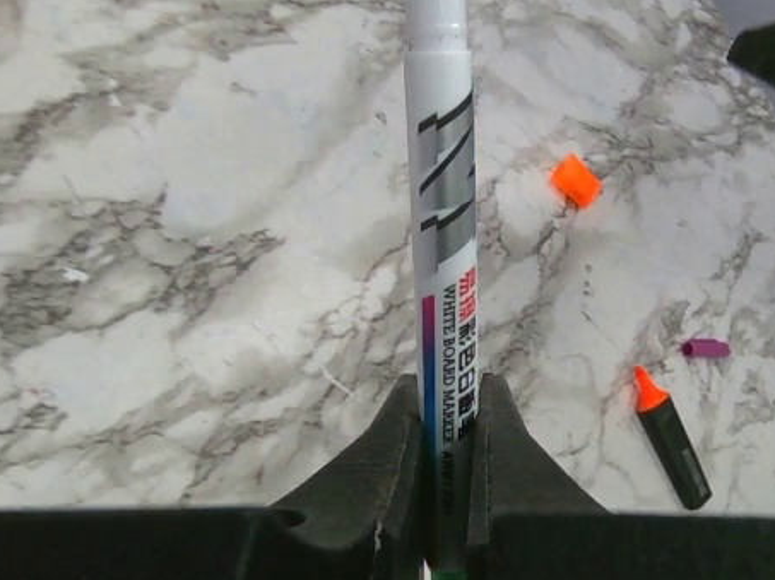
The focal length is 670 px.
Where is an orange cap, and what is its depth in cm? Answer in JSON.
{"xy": [572, 177], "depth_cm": 45.0}
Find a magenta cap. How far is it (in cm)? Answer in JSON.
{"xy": [700, 348], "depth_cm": 48.6}
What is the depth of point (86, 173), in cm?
28.7
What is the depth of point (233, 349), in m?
0.301
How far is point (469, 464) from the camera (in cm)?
11.0
